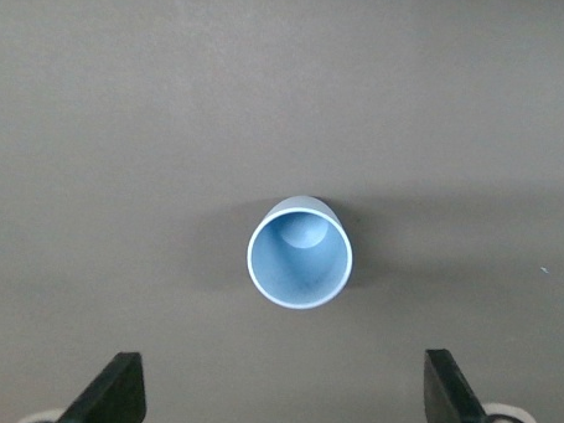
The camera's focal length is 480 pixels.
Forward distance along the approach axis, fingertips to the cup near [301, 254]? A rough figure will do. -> 11 in ahead.
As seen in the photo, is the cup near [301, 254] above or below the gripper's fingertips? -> The cup near [301, 254] appears above the gripper's fingertips in the photo.
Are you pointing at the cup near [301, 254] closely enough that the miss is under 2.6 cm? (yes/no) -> yes
